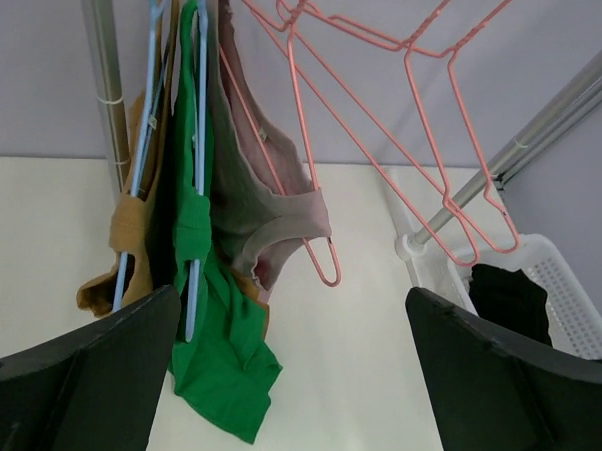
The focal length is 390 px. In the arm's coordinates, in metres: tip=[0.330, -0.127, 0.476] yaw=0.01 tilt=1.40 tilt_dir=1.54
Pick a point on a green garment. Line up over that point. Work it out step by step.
Green garment: at (225, 372)
Spot straight below the gripper: (206, 420)
Gap right in the picture ≈ 0.017 m
Gap up in the picture ≈ 0.060 m
Picture right, in the arm's axes = (cos(yaw), sin(yaw)) = (cos(0.01), sin(0.01)) = (1.000, 0.010)
Picture up, in the arm's axes = (-sin(yaw), cos(yaw)) = (-0.010, 1.000)
Move = gap right · picture right + gap up · picture up = 0.017 · (1.000, 0.010) + 0.060 · (-0.010, 1.000) = (0.016, 0.060) m
Target = tip + move = (0.330, -0.127) + (0.016, 0.060) = (0.346, -0.067) m
Distance to move = √(0.016² + 0.060²) = 0.062 m
Lined up before the move (within 0.02 m)? 0.062 ≥ 0.02, so no
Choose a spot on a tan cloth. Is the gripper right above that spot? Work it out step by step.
Tan cloth: at (132, 215)
Spot straight below the gripper: (206, 420)
Gap right in the picture ≈ -0.089 m
Gap up in the picture ≈ 0.095 m
Picture right, in the arm's axes = (cos(yaw), sin(yaw)) = (cos(0.01), sin(0.01)) = (1.000, 0.010)
Picture up, in the arm's axes = (-sin(yaw), cos(yaw)) = (-0.010, 1.000)
Move = gap right · picture right + gap up · picture up = -0.089 · (1.000, 0.010) + 0.095 · (-0.010, 1.000) = (-0.090, 0.094) m
Target = tip + move = (0.330, -0.127) + (-0.090, 0.094) = (0.240, -0.033) m
Distance to move = √((-0.090)² + 0.094²) = 0.130 m
Lined up (within 0.02 m)? 0.130 ≥ 0.02, so no
